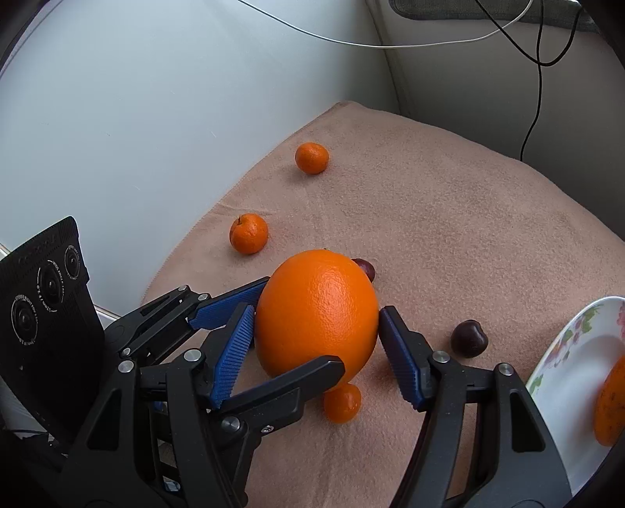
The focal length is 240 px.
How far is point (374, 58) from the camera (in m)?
0.310
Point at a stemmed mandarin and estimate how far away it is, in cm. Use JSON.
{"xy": [249, 233], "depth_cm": 22.4}
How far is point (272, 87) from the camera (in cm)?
25.5
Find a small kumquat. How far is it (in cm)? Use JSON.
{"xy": [342, 403], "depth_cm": 12.4}
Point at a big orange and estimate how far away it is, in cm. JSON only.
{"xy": [316, 313], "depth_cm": 9.8}
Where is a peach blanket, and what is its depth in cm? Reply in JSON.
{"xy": [449, 219], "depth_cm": 17.2}
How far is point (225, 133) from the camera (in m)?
0.255
